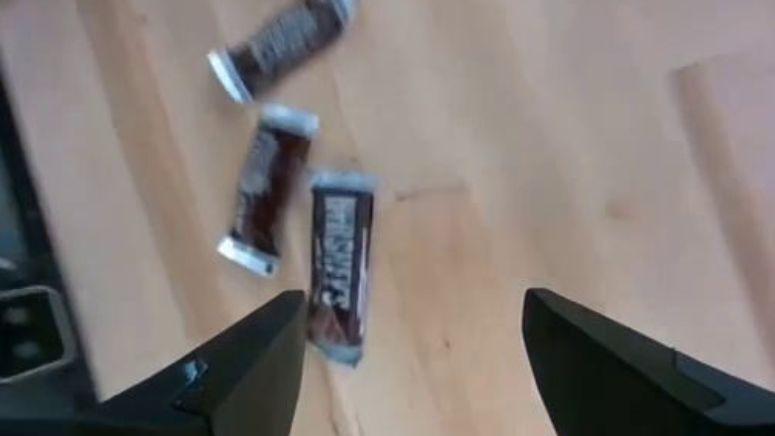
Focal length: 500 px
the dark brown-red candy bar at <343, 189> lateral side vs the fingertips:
left
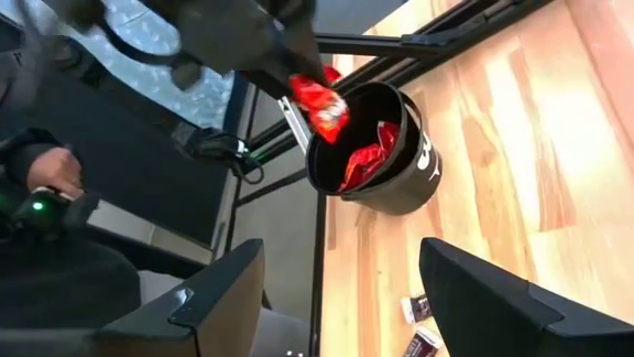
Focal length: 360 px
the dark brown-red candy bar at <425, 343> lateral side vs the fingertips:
right
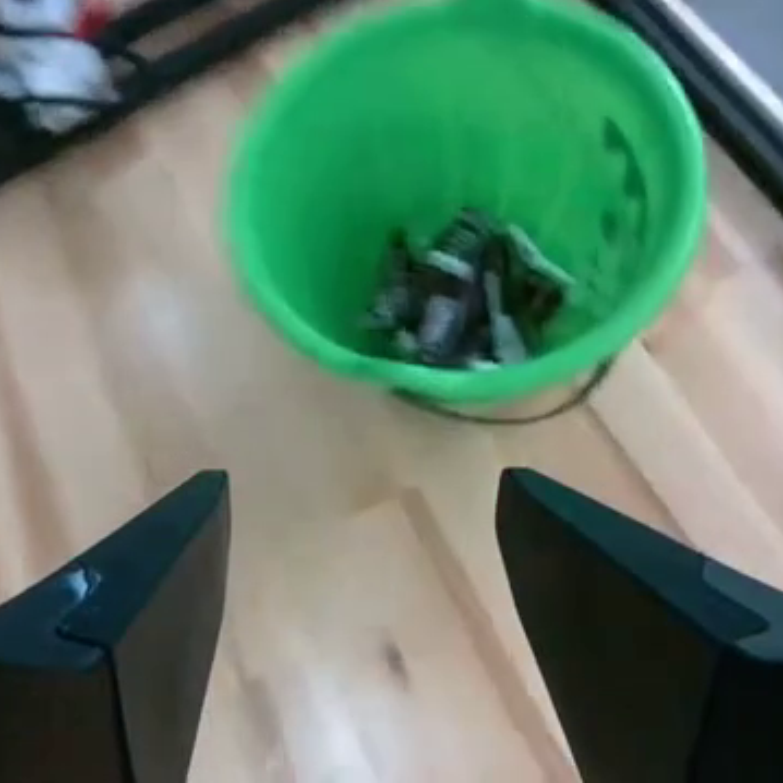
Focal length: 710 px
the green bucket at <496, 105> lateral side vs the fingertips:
right
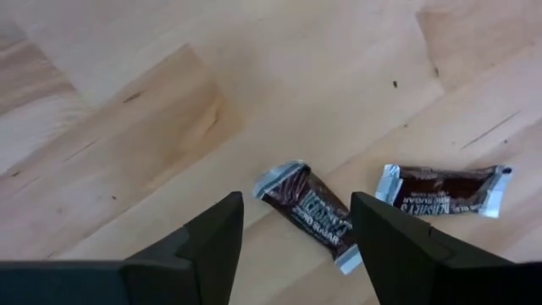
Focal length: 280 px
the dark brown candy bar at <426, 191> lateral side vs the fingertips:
right
